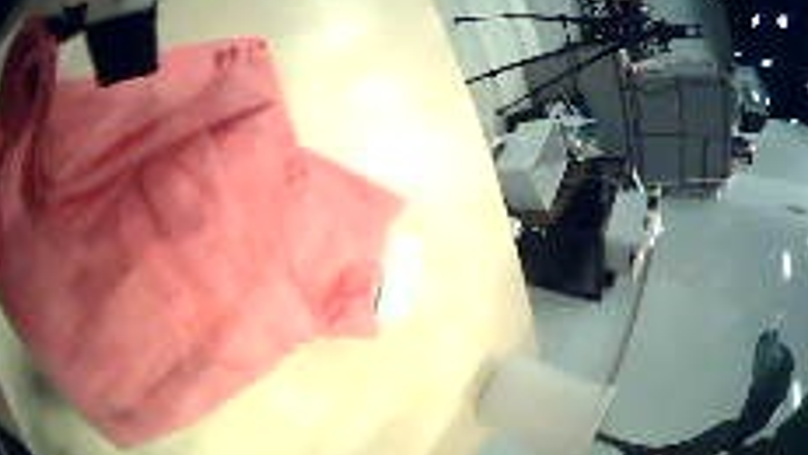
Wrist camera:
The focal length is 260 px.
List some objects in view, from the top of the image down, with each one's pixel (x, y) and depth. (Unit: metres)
1. white box: [533, 155], 1.111 m
2. white box: [627, 225], 0.914 m

